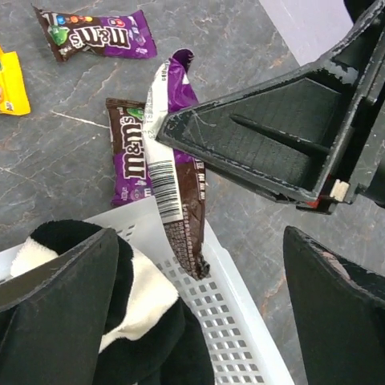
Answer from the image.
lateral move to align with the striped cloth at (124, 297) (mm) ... left by 52
